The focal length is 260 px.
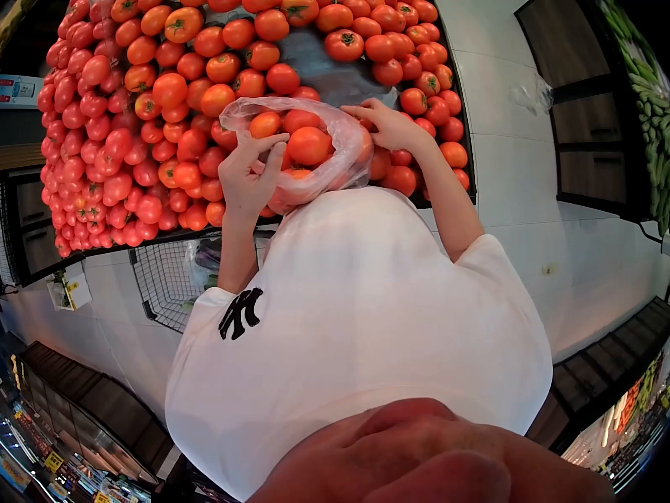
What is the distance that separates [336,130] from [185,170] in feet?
1.078

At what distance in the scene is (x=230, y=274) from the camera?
36.9cm

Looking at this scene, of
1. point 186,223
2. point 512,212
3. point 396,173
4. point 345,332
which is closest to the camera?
point 345,332

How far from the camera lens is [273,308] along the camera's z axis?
0.794ft

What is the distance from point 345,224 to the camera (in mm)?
341

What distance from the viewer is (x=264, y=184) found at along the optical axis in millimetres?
300

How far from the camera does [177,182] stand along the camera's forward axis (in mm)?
451

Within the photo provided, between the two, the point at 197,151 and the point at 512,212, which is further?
the point at 512,212

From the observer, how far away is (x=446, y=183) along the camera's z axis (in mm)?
391

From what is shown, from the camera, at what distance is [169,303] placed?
1.122 metres

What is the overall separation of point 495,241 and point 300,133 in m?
0.375

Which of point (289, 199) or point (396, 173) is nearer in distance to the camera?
point (289, 199)

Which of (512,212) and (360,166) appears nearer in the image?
(360,166)

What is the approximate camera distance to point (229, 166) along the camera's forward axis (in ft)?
0.924

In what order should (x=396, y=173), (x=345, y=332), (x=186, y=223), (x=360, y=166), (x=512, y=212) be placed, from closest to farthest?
(x=345, y=332) → (x=360, y=166) → (x=396, y=173) → (x=186, y=223) → (x=512, y=212)

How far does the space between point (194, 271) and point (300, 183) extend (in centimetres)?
106.5

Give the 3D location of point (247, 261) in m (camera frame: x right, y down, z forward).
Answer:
(-0.124, 0.014, 0.354)

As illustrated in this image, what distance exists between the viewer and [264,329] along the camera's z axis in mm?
227

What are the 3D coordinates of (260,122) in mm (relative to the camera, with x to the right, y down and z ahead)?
(-128, -228, 400)

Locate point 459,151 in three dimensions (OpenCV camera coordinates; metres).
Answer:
(0.287, -0.225, 0.507)

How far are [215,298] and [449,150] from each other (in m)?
0.560

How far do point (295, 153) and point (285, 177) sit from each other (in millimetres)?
67

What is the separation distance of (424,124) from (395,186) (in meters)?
0.157
